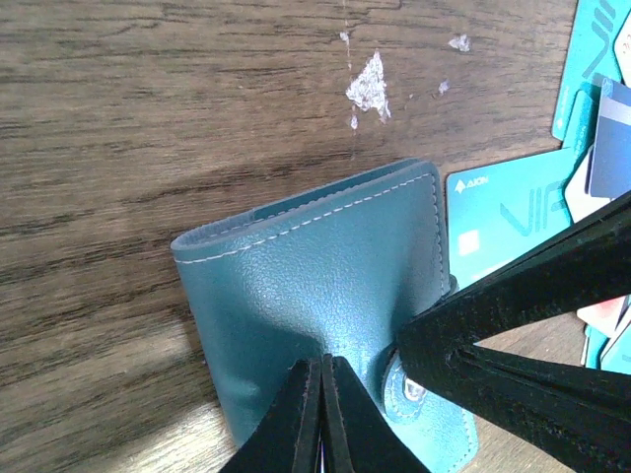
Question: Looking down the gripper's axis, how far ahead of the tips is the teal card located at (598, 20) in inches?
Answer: approx. 4.9 inches

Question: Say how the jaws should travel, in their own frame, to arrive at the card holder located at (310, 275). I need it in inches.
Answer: left: 0.1 inches; up: 1.1 inches; forward: 0.2 inches

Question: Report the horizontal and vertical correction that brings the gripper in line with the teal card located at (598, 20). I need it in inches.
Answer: right: 4.9 inches; up: 3.5 inches

